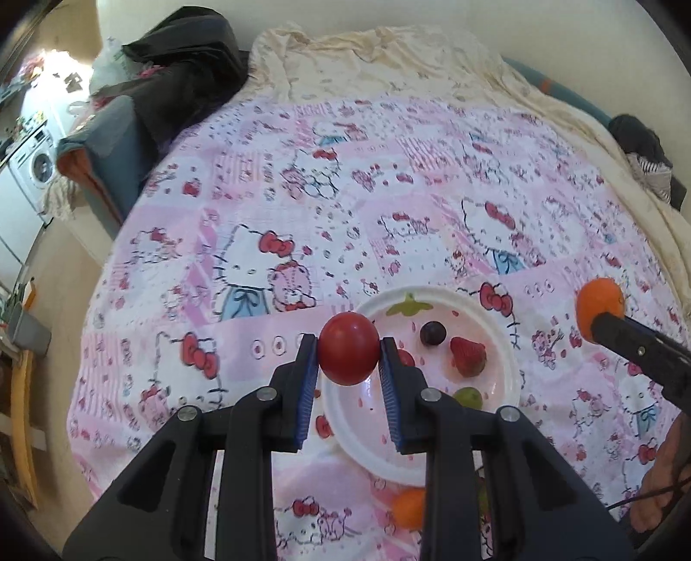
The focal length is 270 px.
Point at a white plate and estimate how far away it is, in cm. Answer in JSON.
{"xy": [512, 367], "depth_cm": 22.8}
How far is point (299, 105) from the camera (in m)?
0.62
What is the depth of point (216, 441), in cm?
6.3
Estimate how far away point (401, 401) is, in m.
0.08
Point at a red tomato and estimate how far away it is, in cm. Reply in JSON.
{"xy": [349, 354], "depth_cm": 10.8}
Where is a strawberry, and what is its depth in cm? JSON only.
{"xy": [467, 356], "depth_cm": 23.4}
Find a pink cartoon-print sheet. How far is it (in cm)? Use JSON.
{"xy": [259, 207], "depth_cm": 34.0}
